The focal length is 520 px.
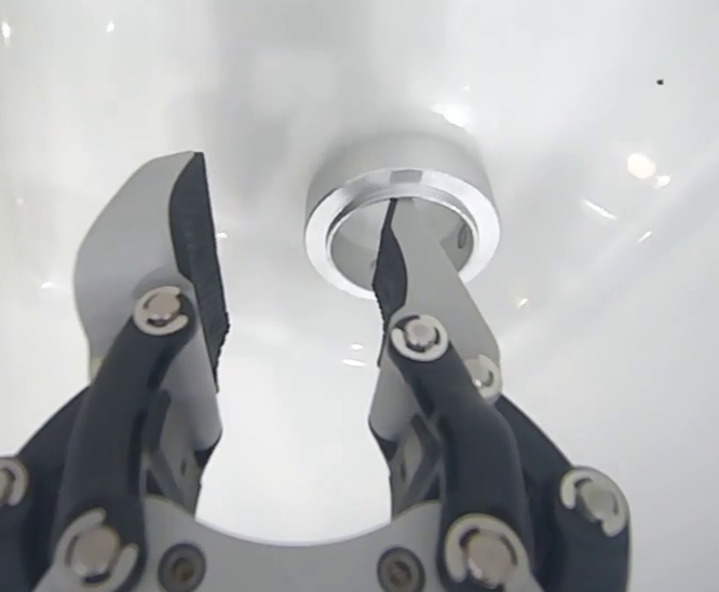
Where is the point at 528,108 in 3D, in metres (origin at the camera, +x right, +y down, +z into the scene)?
(0.039, -0.043, 0.118)

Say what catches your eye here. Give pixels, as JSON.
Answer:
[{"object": "silver metal ring", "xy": [320, 232]}]

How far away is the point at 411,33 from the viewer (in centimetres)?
10.3

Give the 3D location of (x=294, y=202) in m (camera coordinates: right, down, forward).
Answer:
(-0.018, -0.026, 0.140)

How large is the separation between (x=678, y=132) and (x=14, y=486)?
15.0 cm

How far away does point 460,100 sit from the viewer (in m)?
0.12

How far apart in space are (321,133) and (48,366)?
169 millimetres

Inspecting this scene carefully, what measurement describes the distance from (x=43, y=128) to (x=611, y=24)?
135 mm

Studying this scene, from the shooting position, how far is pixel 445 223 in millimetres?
136

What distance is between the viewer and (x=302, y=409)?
0.23 meters

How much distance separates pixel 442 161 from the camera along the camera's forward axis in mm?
122

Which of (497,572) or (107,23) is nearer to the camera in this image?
(497,572)

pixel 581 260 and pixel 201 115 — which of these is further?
pixel 581 260

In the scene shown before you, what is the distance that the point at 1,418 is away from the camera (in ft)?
0.84

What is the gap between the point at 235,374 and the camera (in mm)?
213

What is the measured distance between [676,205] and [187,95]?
129 millimetres

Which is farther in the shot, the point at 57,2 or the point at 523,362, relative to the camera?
the point at 523,362

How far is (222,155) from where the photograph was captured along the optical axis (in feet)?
0.42
